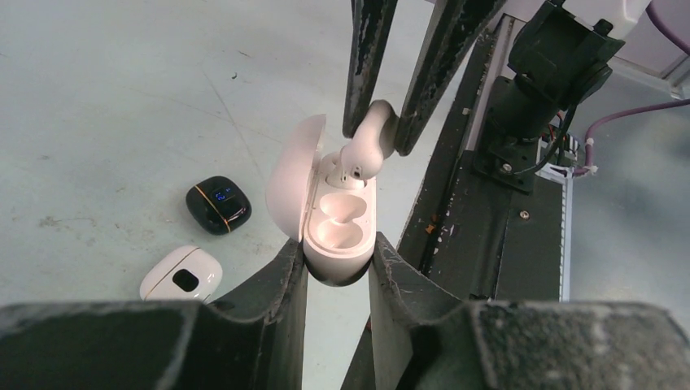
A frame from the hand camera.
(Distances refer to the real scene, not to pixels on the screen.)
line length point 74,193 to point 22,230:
44 millimeters.
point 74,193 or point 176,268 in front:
Point 176,268.
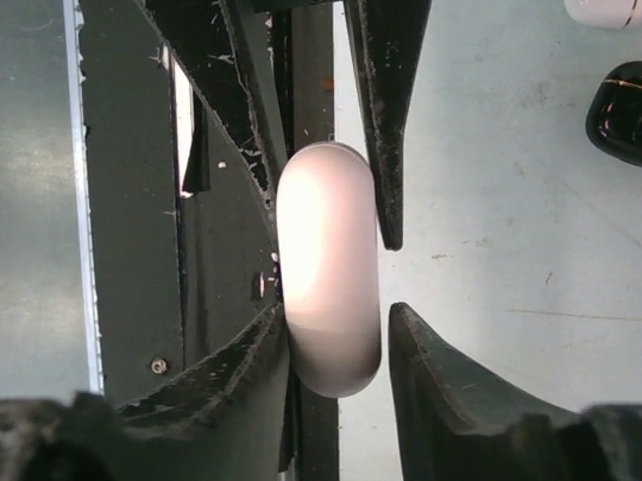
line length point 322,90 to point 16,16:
197 millimeters.
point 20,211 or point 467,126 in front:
Point 467,126.
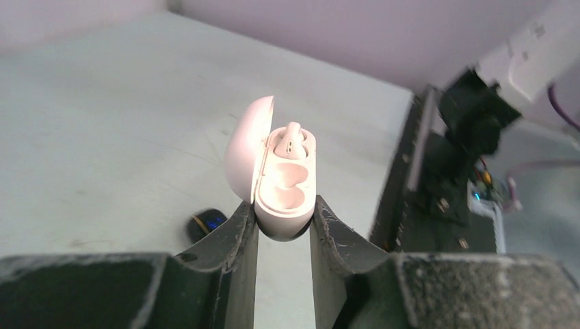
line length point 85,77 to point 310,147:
544 millimeters.
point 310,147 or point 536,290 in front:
Point 536,290.
